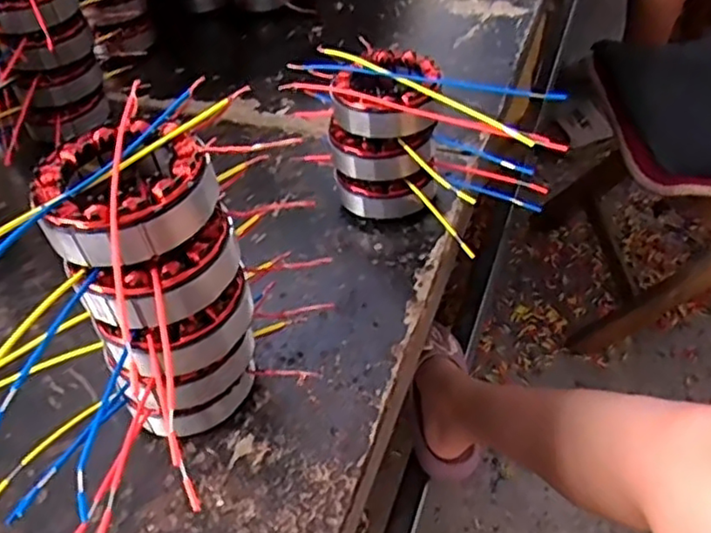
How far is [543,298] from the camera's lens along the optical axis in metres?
1.175

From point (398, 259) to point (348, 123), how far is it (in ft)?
0.376

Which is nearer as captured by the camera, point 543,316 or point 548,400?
point 548,400

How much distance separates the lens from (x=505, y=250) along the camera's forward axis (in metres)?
1.229

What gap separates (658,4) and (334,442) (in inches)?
49.07

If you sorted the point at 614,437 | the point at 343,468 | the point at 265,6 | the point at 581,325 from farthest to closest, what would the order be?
the point at 581,325 → the point at 265,6 → the point at 614,437 → the point at 343,468

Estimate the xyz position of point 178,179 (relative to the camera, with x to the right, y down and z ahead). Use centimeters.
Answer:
(-8.4, -4.1, 30.7)

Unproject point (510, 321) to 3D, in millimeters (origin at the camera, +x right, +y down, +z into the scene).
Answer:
(273, 98, 1148)

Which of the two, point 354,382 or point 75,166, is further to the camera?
point 354,382

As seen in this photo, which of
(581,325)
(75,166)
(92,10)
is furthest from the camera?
(581,325)

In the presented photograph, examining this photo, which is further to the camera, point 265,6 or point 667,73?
point 667,73

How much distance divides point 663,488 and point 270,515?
278 millimetres

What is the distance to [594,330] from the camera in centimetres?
107.3

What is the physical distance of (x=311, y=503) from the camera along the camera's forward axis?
0.386 metres

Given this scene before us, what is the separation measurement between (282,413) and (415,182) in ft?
0.709

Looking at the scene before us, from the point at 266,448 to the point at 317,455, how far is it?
34 mm

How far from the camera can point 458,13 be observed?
2.721 feet

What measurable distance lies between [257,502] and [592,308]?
2.933 feet

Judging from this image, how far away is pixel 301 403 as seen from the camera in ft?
1.430

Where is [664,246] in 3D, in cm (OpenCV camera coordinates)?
(57.8, -3.7, 122.1)

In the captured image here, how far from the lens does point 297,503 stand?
38.7 cm

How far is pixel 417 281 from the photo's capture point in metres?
0.504

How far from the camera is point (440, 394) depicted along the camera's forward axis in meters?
0.783
